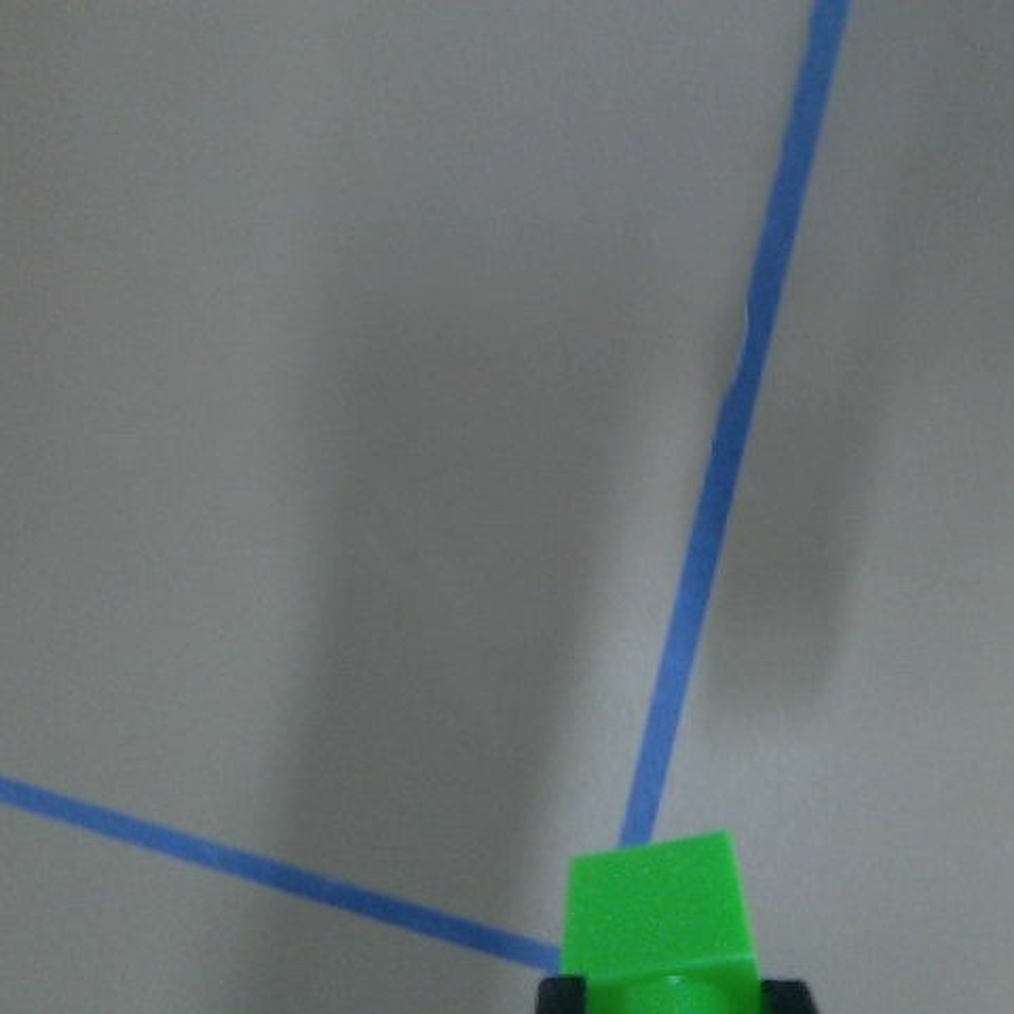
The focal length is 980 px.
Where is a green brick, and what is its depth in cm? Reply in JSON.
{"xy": [655, 913], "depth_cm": 16.1}
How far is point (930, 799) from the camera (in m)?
0.294
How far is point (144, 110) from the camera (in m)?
0.299
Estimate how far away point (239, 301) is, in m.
0.303
